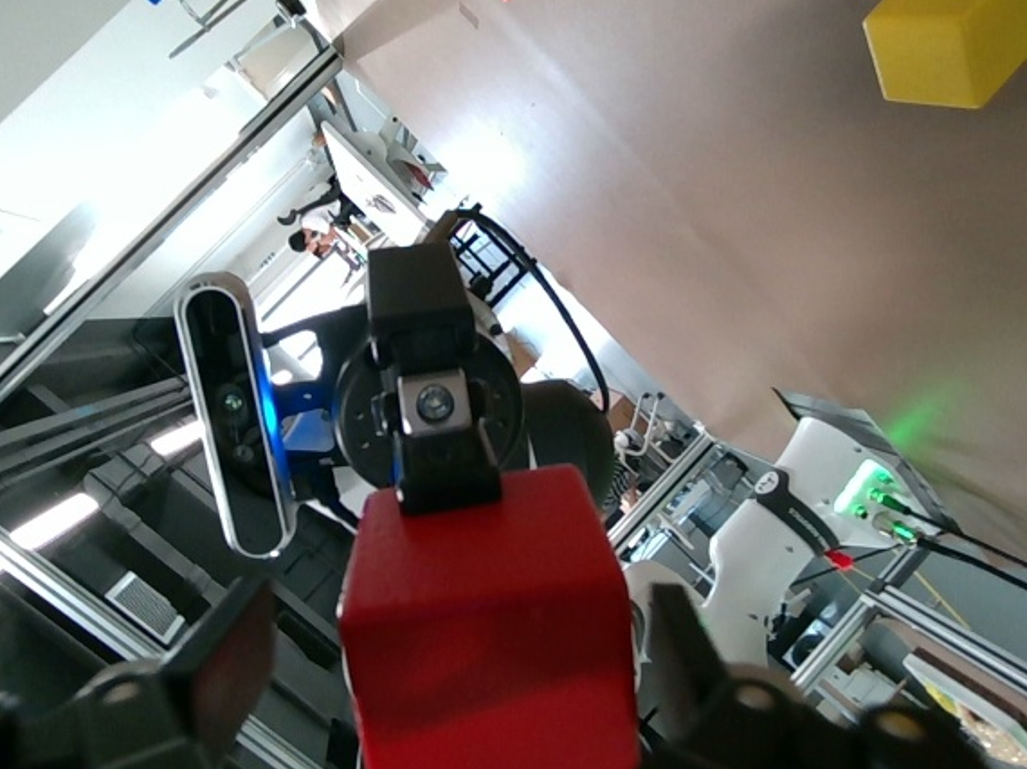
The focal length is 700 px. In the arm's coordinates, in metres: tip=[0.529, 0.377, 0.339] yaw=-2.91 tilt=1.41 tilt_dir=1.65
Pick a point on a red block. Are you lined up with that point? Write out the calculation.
Red block: pixel (485, 625)
Where the gripper would land if it went straight down: (501, 566)
Gap right in the picture: about 0.005 m (as if seen from straight overhead; perspective puts the point's pixel left of the landing spot)
Gap up in the picture: about 0.011 m (as if seen from straight overhead; perspective puts the point's pixel below the landing spot)
Picture right, in the arm's axes = (cos(yaw), sin(yaw)) = (cos(-2.91), sin(-2.91)) = (-0.973, -0.230)
Picture up, in the arm's axes = (-sin(yaw), cos(yaw)) = (0.230, -0.973)
Move = gap right * picture right + gap up * picture up = 0.005 * (-0.973, -0.230) + 0.011 * (0.230, -0.973) = (-0.002, -0.012) m
New position = tip + move = (0.529, 0.377) + (-0.002, -0.012) = (0.527, 0.365) m
Length of the move = sqrt((-0.002)^2 + (-0.012)^2) = 0.012 m
Lined up (within 0.02 m)? 0.012 < 0.02, so yes
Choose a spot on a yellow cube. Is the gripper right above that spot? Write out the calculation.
Yellow cube: pixel (959, 24)
Where the gripper would land if it went straight down: (501, 566)
Gap right in the picture: about 0.003 m
Gap up in the picture: about -0.106 m (as if seen from straight overhead; perspective puts the point's pixel above the landing spot)
Picture right, in the arm's axes = (cos(yaw), sin(yaw)) = (cos(-2.91), sin(-2.91)) = (-0.973, -0.230)
Picture up, in the arm's axes = (-sin(yaw), cos(yaw)) = (0.230, -0.973)
Move = gap right * picture right + gap up * picture up = 0.003 * (-0.973, -0.230) + (-0.106) * (0.230, -0.973) = (-0.027, 0.102) m
New position = tip + move = (0.529, 0.377) + (-0.027, 0.102) = (0.502, 0.479) m
Length of the move = sqrt((-0.027)^2 + 0.102^2) = 0.106 m
Lined up (within 0.02 m)? 0.106 >= 0.02, so no
